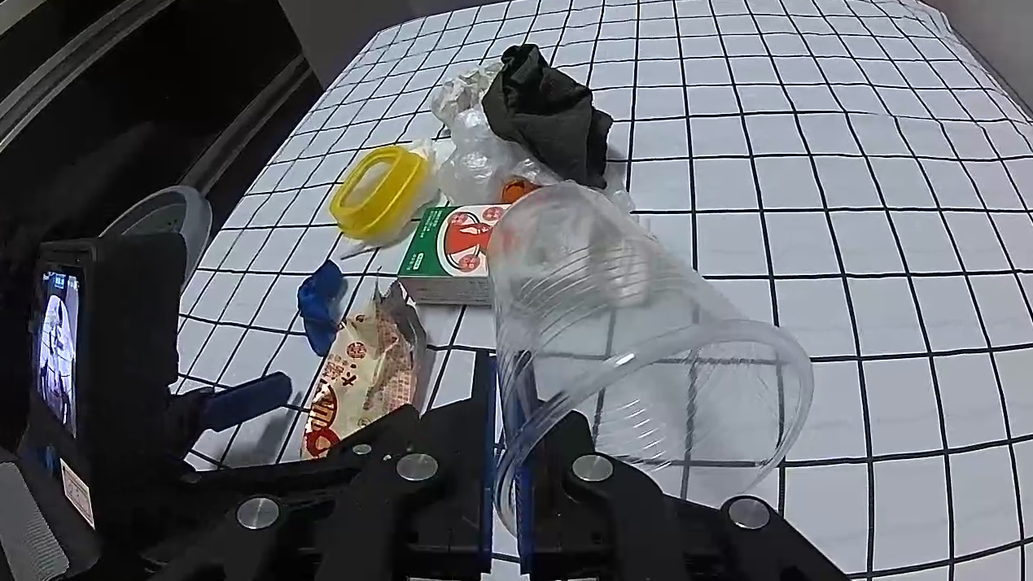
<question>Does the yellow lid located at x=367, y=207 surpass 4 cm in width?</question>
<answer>yes</answer>
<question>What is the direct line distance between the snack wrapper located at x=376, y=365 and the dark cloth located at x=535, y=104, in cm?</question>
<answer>Roughly 17.1 cm.</answer>
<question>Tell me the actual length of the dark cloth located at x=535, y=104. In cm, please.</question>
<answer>Looks like 7.6 cm.</answer>
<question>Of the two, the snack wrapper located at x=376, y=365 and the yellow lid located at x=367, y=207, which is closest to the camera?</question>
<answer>That's the snack wrapper.</answer>
